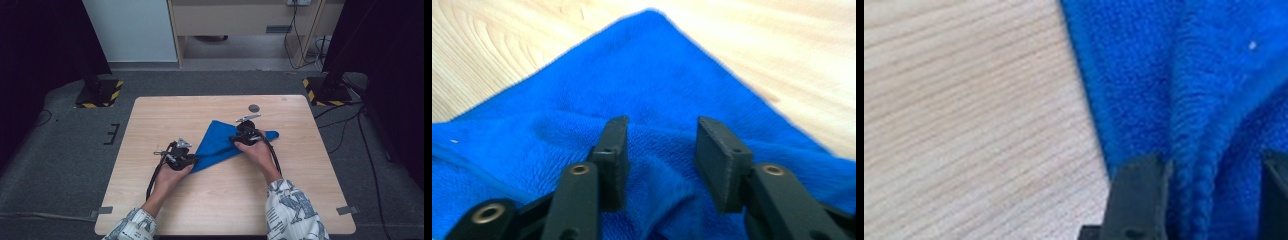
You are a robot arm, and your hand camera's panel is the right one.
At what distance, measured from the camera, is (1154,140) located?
106mm

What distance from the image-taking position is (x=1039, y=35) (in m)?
0.142

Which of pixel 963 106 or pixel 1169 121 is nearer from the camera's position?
pixel 1169 121

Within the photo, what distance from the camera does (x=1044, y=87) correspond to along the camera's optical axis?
134 mm

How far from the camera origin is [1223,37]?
4.66 inches

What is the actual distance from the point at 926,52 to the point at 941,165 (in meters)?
0.032

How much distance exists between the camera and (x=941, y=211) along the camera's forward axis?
119 millimetres

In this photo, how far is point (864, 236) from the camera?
11.7 centimetres

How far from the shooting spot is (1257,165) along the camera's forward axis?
4.08 inches

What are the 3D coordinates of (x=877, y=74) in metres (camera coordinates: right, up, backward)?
(-0.047, 0.010, -0.138)

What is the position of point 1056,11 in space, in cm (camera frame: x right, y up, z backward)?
(-0.5, 2.8, -14.6)

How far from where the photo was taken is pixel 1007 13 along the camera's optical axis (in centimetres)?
14.6

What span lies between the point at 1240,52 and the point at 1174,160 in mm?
34

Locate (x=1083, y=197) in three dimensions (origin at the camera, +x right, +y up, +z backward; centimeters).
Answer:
(0.2, -1.7, -11.9)

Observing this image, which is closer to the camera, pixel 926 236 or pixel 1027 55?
pixel 926 236

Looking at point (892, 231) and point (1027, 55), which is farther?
point (1027, 55)

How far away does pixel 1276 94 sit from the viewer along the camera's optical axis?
0.111 meters

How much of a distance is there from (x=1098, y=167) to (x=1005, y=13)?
0.051 m

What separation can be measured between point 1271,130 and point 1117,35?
4.3 centimetres

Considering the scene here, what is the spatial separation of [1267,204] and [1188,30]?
0.155ft

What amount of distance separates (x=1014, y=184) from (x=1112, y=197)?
0.042 metres
